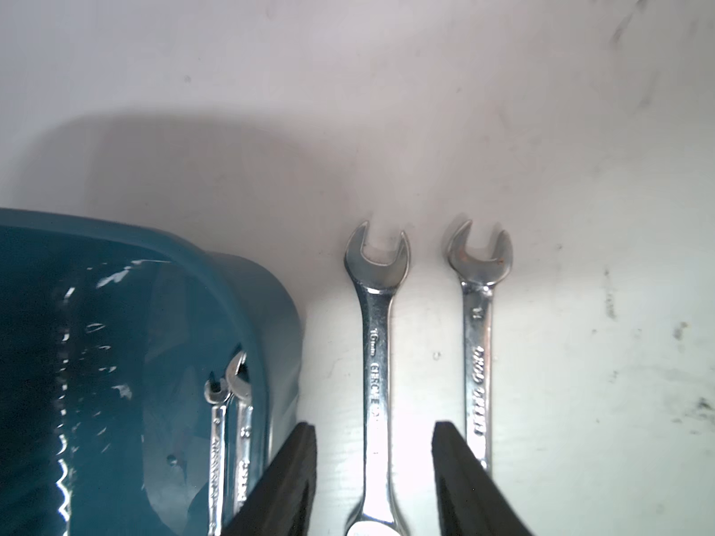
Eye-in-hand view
- point (622,417)/point (330,519) closer to camera: Point (622,417).
- est. distance point (51,86) to point (330,519): 27.9 centimeters.
- depth reading for point (51,86): 18.1 centimeters.
- depth of point (195,495): 17.5 centimeters.
- point (391,348) camera depth: 15.5 centimeters.
- lens-to-point (86,468) distance: 18.3 centimeters.
- measured depth of point (79,23): 17.7 centimeters.
- range point (622,417) to point (391,348): 11.4 centimeters.
